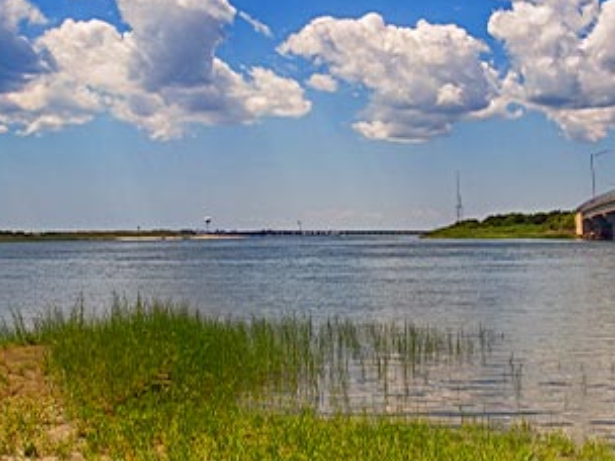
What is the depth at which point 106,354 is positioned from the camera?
60.2 ft

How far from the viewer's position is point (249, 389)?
61.4 feet

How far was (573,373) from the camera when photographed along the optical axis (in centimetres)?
2201

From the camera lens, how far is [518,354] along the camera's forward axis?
2507 cm

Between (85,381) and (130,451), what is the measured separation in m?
5.11

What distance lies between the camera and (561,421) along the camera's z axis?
1608 cm

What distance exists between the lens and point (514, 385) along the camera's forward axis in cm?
2015

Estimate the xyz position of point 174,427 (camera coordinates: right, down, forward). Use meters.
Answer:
(-1.79, 2.66, 12.94)

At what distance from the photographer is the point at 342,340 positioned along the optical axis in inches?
994

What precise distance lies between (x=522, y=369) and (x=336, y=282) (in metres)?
43.3

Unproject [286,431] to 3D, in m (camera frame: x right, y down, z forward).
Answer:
(-0.28, 2.65, 12.65)

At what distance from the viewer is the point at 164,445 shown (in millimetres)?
12073

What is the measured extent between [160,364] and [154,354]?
56 cm

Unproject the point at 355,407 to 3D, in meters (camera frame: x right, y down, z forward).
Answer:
(0.86, 3.23, 17.54)

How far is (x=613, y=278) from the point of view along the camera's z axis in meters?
64.7

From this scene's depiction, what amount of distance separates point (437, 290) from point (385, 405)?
118 ft
